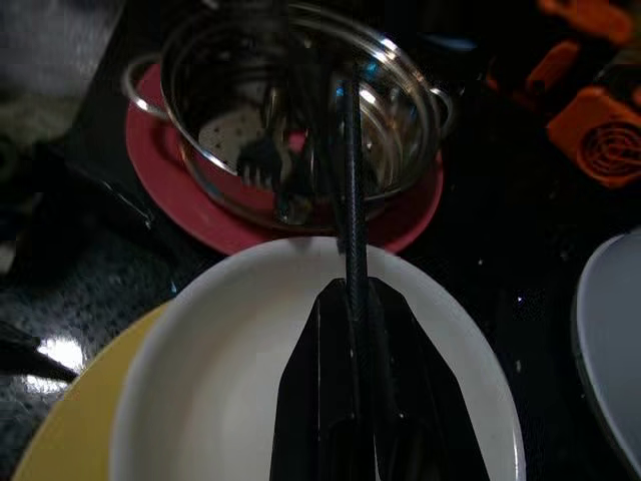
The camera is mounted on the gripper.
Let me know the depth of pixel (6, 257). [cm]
20.8
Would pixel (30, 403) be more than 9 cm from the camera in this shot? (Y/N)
Y
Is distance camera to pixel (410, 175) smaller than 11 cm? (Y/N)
N
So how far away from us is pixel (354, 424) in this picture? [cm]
6.2
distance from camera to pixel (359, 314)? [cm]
8.8
